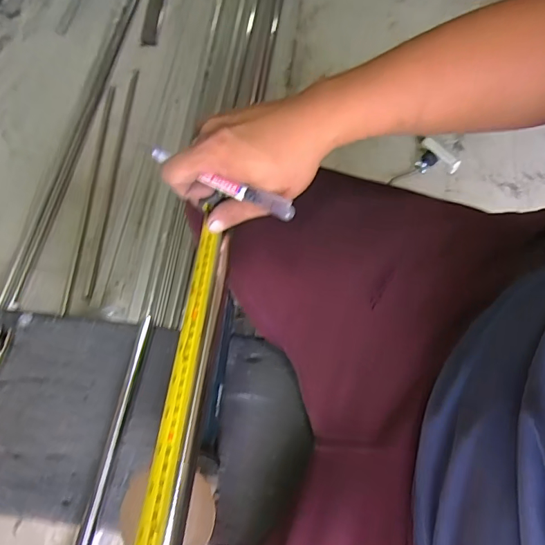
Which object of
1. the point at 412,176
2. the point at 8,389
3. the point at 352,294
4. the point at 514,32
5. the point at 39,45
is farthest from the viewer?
the point at 39,45

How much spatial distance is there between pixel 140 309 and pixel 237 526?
0.590 meters

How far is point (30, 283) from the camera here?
1027 millimetres

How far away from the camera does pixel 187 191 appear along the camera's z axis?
392 mm

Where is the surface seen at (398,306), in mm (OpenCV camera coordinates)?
(114, 30, 405)

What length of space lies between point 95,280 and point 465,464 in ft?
3.032

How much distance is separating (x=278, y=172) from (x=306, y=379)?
0.713 feet

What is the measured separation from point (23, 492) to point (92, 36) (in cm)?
122.3

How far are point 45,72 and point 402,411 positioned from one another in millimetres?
1312

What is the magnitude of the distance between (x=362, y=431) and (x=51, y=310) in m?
0.840

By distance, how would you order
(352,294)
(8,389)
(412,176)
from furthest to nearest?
(412,176), (8,389), (352,294)

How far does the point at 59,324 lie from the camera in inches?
23.84

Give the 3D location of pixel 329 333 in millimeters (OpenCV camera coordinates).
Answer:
(56, 60, 440)

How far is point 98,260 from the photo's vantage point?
3.435 ft

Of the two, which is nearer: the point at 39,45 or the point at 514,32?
the point at 514,32

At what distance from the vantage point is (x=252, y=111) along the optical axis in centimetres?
37.3

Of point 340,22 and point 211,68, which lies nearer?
point 211,68

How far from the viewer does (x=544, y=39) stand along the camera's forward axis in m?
0.322

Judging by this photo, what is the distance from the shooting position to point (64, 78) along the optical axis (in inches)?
49.60

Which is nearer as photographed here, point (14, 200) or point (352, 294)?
point (352, 294)

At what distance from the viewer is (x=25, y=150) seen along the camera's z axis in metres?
1.163

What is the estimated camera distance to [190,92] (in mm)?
1254

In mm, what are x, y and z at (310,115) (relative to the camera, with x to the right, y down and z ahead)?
(31, -129, 365)
